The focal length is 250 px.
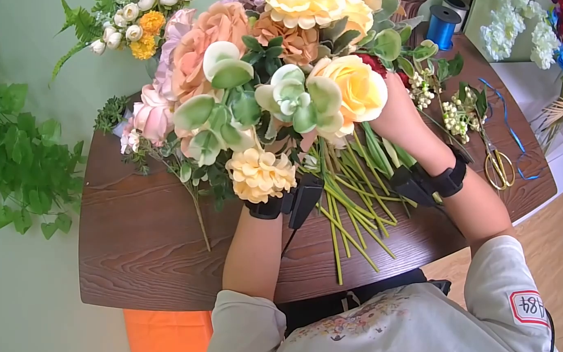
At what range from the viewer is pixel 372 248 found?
0.376m

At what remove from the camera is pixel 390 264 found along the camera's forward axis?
14.17 inches

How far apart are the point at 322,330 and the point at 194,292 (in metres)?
0.256

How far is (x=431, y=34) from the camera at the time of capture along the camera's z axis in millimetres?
505

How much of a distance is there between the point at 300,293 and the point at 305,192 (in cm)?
19.2

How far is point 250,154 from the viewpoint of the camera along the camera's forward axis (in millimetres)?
146

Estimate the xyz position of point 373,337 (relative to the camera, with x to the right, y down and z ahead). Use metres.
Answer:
(0.094, 0.172, 0.214)

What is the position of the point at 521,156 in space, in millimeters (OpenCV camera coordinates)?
(526, -33, 363)

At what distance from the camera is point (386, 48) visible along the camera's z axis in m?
0.148

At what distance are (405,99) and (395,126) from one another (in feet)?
0.099

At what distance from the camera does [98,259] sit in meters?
0.461

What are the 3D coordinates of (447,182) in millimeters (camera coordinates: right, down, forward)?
(180, 10, 232)

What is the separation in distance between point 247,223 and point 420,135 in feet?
0.711

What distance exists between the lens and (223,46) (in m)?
0.113

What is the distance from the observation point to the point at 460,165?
8.91 inches

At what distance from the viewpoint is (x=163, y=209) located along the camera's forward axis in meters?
0.474

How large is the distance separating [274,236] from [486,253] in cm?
27.5
